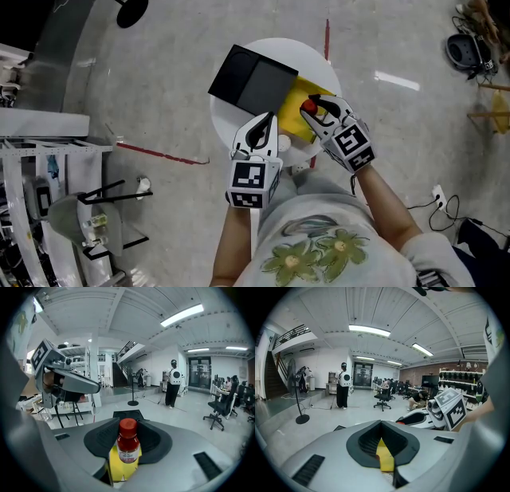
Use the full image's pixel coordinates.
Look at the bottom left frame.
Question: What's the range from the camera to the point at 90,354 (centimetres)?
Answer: 171.8 cm

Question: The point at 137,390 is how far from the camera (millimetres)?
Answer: 3106 mm

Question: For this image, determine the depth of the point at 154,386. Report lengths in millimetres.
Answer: 4044 mm

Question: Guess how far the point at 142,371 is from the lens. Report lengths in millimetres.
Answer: 3784 mm

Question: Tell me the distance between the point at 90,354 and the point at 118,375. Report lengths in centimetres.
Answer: 379.9 cm

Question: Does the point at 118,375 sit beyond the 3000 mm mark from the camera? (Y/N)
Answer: Y

